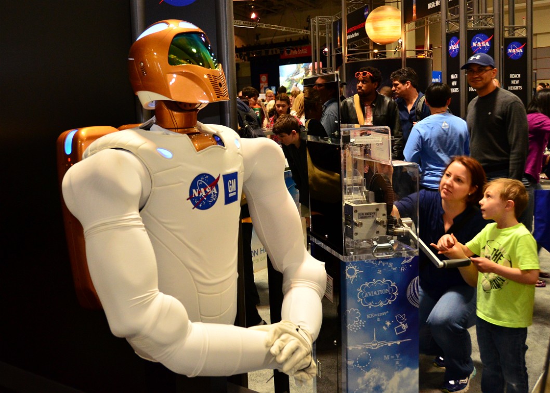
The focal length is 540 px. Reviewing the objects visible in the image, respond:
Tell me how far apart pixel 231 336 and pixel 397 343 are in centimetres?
136

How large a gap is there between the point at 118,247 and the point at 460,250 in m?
1.81

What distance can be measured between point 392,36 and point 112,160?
7843mm

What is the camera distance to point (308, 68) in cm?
1625

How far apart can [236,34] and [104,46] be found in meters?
21.1

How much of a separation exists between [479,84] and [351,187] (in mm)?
1869

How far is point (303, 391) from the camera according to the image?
9.59ft

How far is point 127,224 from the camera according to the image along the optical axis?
1.20 meters

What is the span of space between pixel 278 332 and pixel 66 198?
0.58 metres

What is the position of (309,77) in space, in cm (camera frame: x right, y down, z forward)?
(17, -59, 269)

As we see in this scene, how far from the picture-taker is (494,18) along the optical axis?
766 centimetres

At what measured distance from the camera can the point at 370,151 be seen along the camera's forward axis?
7.73ft

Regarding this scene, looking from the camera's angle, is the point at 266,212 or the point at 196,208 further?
the point at 266,212

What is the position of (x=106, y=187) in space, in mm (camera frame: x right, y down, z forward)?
(-371, -19, 1192)

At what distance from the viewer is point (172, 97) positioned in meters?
1.29

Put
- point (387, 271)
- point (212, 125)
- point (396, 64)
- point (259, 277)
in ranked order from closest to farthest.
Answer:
point (212, 125) < point (387, 271) < point (259, 277) < point (396, 64)

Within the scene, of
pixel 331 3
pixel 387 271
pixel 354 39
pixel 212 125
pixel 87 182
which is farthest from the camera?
pixel 331 3

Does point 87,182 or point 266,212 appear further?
point 266,212

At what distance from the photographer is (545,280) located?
178 inches

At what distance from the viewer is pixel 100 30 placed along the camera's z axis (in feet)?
5.91

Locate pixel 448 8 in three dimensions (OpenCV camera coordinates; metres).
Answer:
(2.47, -2.68, 7.73)

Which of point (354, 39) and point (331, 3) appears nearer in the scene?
point (354, 39)

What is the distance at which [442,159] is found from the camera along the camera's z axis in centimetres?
367
